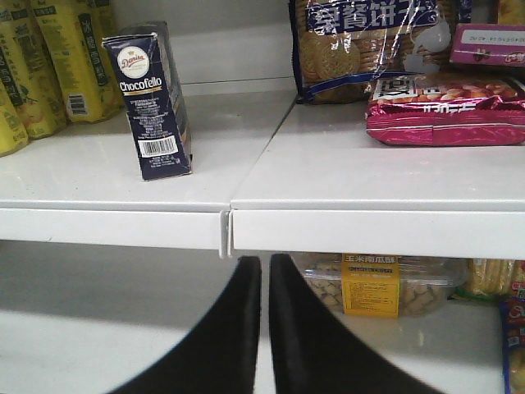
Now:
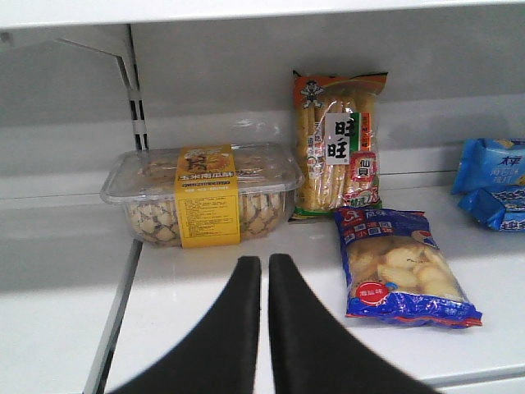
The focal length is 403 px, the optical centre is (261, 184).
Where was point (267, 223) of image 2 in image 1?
[425, 305]
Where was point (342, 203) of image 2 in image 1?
[509, 291]
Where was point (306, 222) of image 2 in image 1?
[466, 303]
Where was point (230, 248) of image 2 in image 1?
[387, 322]
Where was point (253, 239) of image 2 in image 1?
[410, 316]
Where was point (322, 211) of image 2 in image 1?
[486, 297]
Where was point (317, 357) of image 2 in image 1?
on the gripper
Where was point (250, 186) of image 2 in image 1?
[412, 278]
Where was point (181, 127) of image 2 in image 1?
hidden
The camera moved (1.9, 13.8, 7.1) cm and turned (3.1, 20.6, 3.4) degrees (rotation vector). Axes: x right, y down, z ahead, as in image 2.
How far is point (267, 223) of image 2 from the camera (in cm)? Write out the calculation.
In image 1: (425, 305)
Lens distortion: small
Corrected for the turn = (425, 305) rotated by (-3.1, -20.6, -3.4) degrees = (280, 314)
Disparity in y = 314 - 223 = 91 px
Pixels from centre = 314 - 184 = 130 px
Depth = (focal length · move down - pixels from centre · move ahead) / disparity = (403 · 13.8 - 130 · 7.1) / 91 = (5561.4 - 923) / 91 = 4638.4 / 91 = 51.0 cm
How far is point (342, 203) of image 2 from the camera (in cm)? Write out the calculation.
In image 1: (509, 291)
Lens distortion: small
Corrected for the turn = (509, 291) rotated by (-3.1, -20.6, -3.4) degrees = (347, 289)
Disparity in y = 289 - 203 = 86 px
Pixels from centre = 289 - 184 = 105 px
Depth = (focal length · move down - pixels from centre · move ahead) / disparity = (403 · 13.8 - 105 · 7.1) / 86 = (5561.4 - 745.5) / 86 = 4815.9 / 86 = 56.0 cm
